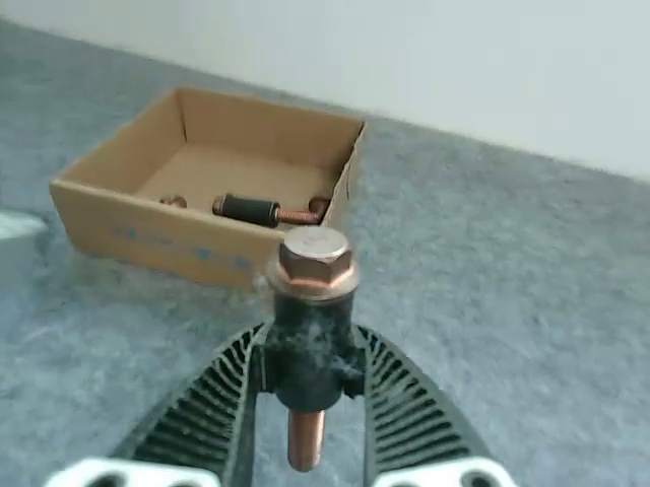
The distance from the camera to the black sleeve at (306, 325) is 10.0 cm.
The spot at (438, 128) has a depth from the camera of 45.0 cm.
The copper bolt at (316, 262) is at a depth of 9.3 cm.
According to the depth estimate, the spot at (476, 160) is 41.2 cm from the camera.
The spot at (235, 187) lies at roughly 34.7 cm from the camera.
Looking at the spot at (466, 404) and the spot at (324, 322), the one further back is the spot at (466, 404).
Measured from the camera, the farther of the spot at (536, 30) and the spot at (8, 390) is the spot at (536, 30).
